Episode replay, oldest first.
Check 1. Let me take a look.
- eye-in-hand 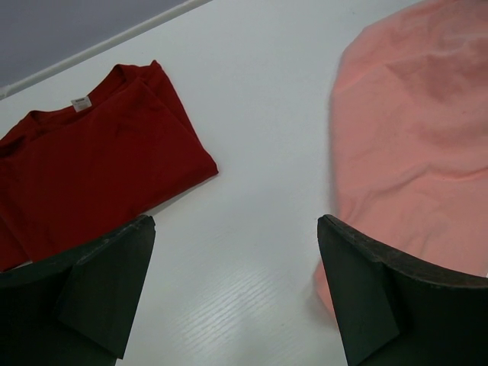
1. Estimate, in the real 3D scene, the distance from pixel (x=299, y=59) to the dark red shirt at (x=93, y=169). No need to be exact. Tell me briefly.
Estimated: 353 mm.
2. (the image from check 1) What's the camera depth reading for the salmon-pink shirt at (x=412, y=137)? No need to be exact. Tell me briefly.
Somewhere near 385 mm.
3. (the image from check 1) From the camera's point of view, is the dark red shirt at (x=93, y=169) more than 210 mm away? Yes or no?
yes
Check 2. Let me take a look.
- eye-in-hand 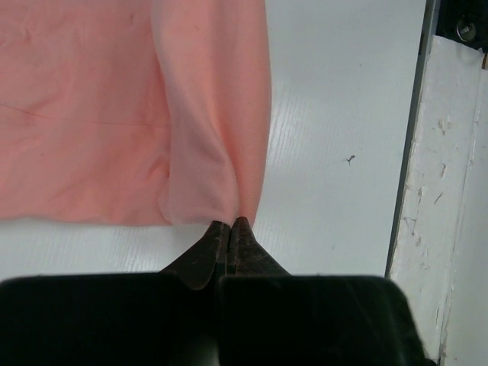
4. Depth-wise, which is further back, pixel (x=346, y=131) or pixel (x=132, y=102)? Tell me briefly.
Probably pixel (x=346, y=131).
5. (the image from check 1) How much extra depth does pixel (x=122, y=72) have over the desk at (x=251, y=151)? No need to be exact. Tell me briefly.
About 68 mm.
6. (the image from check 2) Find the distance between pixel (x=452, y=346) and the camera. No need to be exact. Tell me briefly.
Estimated at 388 mm.
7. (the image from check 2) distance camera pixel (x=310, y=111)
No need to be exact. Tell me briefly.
Looks like 344 mm.
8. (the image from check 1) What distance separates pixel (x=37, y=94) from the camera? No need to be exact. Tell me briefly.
The depth is 501 mm.
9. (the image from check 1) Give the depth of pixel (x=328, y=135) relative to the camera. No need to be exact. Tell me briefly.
Approximately 411 mm.
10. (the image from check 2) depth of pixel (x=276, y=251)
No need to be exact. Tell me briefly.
It's about 330 mm away.
